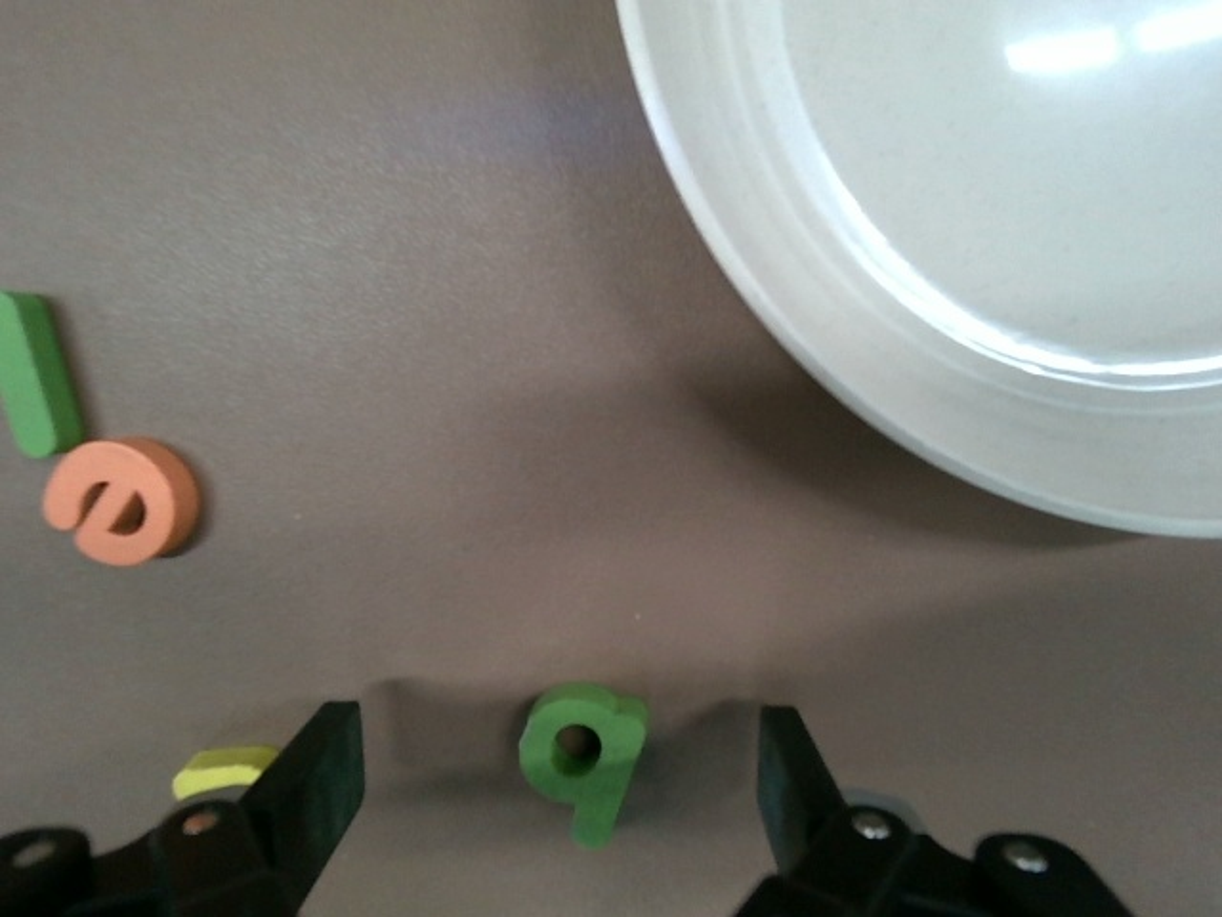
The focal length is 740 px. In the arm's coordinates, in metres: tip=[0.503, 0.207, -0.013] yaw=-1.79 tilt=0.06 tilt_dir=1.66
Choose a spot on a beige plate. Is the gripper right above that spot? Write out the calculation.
Beige plate: at (764, 289)
Where the gripper would land: (567, 730)
Error right in the image: about 0.037 m
Error up in the image: about 0.092 m
Image right, in the arm's axes = (cos(yaw), sin(yaw)) = (cos(-1.79), sin(-1.79)) = (-0.217, -0.976)
Image up, in the arm's axes = (-sin(yaw), cos(yaw)) = (0.976, -0.217)
Move = error right * image right + error up * image up = 0.037 * (-0.217, -0.976) + 0.092 * (0.976, -0.217) = (0.082, -0.056) m
Target = tip + move = (0.503, 0.207) + (0.082, -0.056) = (0.585, 0.151) m
Length of the move = sqrt(0.082^2 + (-0.056)^2) = 0.099 m
Lined up (within 0.02 m)? 0.099 >= 0.02, so no
